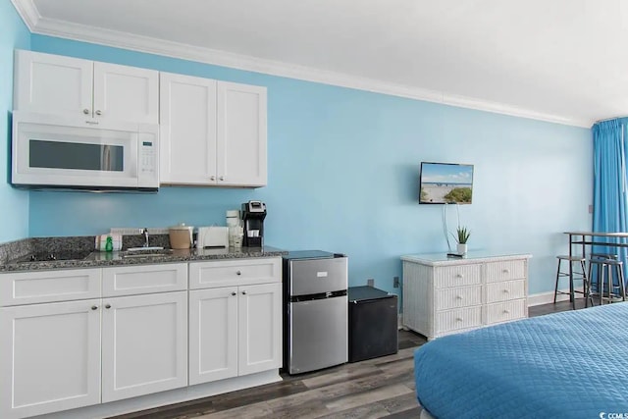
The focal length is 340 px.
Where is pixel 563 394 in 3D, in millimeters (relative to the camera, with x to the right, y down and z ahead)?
(775, 576, 1067)

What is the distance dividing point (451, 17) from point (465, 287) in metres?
2.50

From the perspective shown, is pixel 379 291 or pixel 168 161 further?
pixel 379 291

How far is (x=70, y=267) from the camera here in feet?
6.52

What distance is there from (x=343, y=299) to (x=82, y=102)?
2.40 m

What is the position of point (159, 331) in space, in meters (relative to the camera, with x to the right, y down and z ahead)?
(-0.99, 0.78, 2.19)

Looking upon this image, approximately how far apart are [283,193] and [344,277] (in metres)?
0.98

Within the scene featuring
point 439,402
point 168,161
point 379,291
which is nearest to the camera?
point 439,402

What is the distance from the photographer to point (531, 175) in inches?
187

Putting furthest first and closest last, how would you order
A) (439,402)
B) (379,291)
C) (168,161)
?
(379,291) → (168,161) → (439,402)

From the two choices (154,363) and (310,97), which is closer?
(154,363)

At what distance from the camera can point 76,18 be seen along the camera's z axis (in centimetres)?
248

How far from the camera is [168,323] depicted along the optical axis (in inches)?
87.5

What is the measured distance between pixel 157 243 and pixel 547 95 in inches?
180

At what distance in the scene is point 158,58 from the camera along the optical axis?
2846 millimetres

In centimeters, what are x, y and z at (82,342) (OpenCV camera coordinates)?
(-135, 78, 201)

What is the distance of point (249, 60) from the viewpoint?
3.10 metres

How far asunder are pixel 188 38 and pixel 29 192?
1656 millimetres

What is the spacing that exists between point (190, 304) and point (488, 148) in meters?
4.00

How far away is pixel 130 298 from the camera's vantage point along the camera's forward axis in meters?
2.12

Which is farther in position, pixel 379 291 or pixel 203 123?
pixel 379 291

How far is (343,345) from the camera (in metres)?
2.85

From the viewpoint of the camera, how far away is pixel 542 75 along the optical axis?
3.50m
